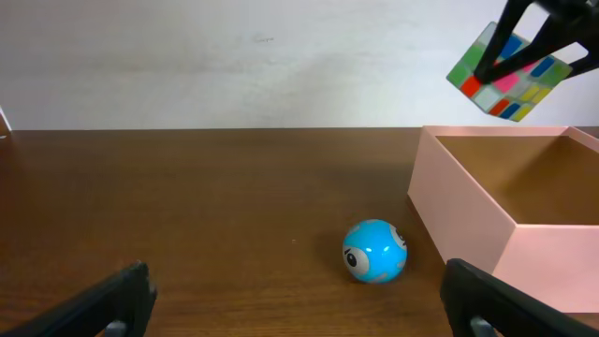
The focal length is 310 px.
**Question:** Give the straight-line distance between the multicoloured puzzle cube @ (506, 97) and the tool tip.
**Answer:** about 25.0 centimetres

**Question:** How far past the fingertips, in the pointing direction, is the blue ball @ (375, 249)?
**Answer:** about 13.6 centimetres

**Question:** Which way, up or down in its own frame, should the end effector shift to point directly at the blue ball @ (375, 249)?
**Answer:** down

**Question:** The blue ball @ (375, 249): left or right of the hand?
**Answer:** right

